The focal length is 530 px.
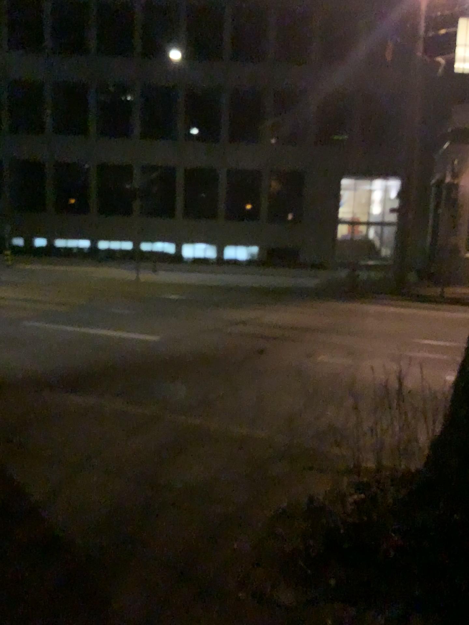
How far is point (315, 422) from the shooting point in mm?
4703

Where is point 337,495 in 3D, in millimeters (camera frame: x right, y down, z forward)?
(553, 1014, 2809)

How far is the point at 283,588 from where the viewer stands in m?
2.15

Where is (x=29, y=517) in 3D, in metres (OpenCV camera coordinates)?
(-1.04, 1.08, 2.68)

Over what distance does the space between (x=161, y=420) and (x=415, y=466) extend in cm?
233

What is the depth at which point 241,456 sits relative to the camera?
3.69 metres

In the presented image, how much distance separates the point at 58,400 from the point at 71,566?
109 inches

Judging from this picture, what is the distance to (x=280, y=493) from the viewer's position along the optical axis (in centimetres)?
303

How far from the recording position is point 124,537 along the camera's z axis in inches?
99.8

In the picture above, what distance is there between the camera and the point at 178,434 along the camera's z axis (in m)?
4.13

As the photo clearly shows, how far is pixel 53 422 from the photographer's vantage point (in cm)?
430

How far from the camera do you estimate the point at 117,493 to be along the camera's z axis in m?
2.99

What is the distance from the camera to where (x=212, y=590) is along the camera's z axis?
2.17 metres

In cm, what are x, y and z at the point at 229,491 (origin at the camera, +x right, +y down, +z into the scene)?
(-2, 108, 306)
